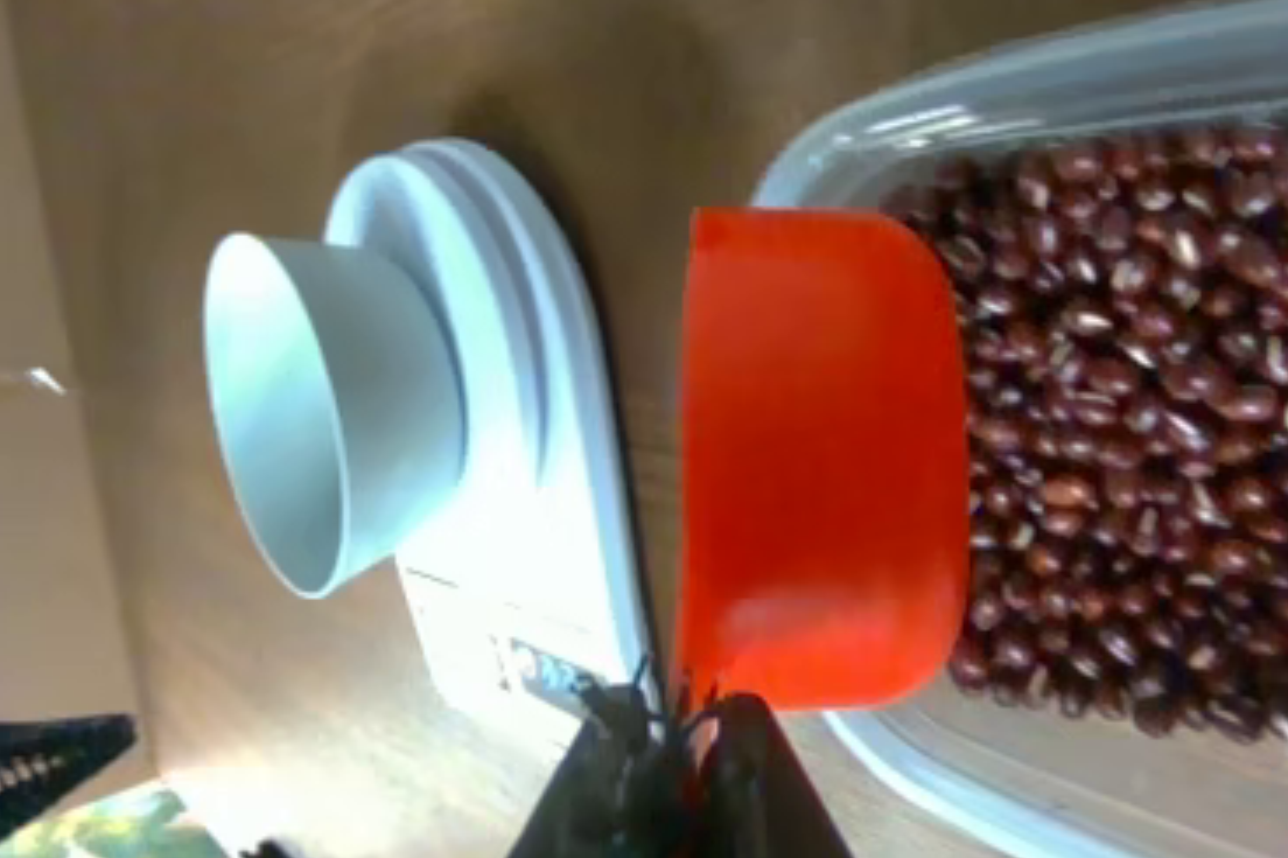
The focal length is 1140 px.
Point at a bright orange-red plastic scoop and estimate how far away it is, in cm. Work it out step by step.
Position in the image: (824, 397)
Opposite edges: (685, 458), (969, 462)
Span in the image = √((969 − 685)² + (462 − 458)²) = 284 px
Real span ≈ 3.0 cm
Distance = focal length × real span / span in the image = 1140 × 3.0 / 284 = 12.0 cm
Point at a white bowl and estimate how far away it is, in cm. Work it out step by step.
Position in the image: (327, 344)
Opposite edges: (304, 242), (368, 565)
Span in the image = √((368 − 304)² + (565 − 242)²) = 329 px
Real span ≈ 10.2 cm
Distance = focal length × real span / span in the image = 1140 × 10.2 / 329 = 35.3 cm
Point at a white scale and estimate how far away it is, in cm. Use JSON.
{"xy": [519, 576], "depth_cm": 39.1}
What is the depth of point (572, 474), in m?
0.353
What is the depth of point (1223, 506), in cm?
16.9
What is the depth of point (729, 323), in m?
0.119
